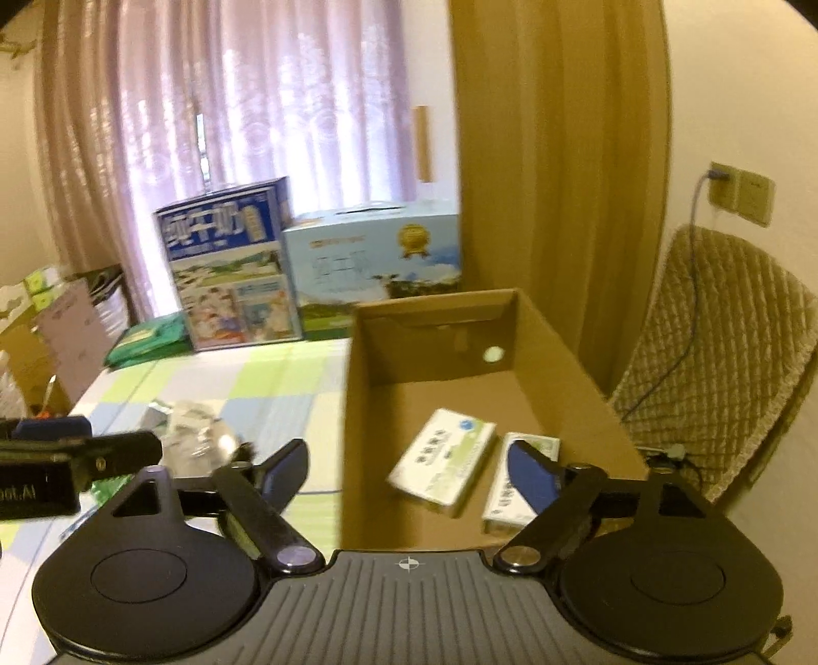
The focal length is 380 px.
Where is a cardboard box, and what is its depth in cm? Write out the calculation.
Position in the image: (376, 252)
Edge pixels: (294, 281), (459, 252)
Size in pixels = √((459 - 294)² + (281 - 252)²) = 168 px
Actual size ≈ 26.8 cm
Distance = focal length · actual size / size in pixels = 380 · 26.8 / 168 = 60.6 cm
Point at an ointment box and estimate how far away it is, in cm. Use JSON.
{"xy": [438, 467], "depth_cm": 37.9}
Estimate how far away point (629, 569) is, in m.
0.05
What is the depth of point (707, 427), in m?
0.55
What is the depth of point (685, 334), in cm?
62.9
